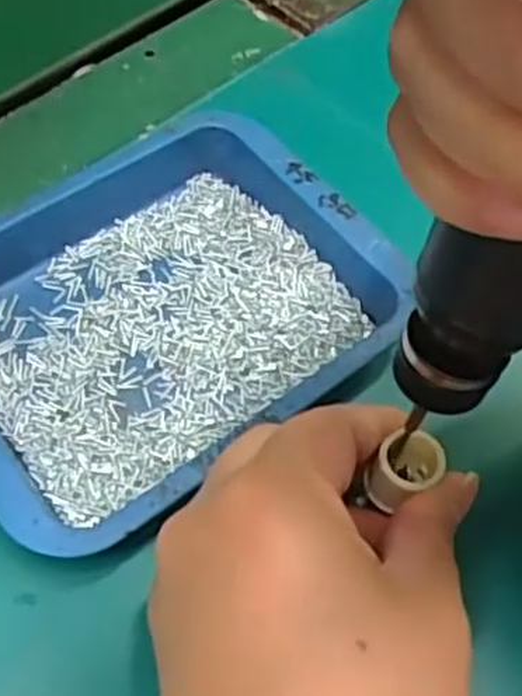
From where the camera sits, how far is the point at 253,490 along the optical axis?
0.628 feet

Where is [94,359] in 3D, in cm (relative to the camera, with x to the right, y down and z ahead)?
(-5.7, 0.4, 28.4)

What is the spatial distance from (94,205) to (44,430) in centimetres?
8.9

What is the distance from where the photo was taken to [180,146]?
0.316 metres

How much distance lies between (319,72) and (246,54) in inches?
1.34

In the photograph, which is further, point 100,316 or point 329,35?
point 329,35

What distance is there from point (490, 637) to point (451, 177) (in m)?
0.166

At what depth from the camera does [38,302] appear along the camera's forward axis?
29.5cm

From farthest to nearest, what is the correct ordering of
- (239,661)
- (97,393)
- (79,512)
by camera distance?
(97,393)
(79,512)
(239,661)

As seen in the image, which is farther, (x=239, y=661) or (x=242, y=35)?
(x=242, y=35)

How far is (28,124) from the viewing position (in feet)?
1.120

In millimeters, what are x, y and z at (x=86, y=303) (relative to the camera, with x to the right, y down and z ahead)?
(-62, -16, 295)

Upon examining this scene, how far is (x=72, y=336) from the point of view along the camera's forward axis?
0.287 m

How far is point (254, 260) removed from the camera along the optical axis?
0.310 meters

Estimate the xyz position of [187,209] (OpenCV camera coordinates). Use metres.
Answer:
(-0.028, -0.053, 0.317)

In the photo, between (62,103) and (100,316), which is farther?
(62,103)

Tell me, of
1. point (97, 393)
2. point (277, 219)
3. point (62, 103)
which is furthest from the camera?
point (62, 103)

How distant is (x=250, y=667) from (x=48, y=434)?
0.121 metres

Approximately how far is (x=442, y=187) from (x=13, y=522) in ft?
0.504

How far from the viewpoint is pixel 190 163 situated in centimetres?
32.3

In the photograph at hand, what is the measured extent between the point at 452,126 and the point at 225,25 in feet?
0.877

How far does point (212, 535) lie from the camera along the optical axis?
0.621ft

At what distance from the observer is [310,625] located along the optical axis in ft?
0.582
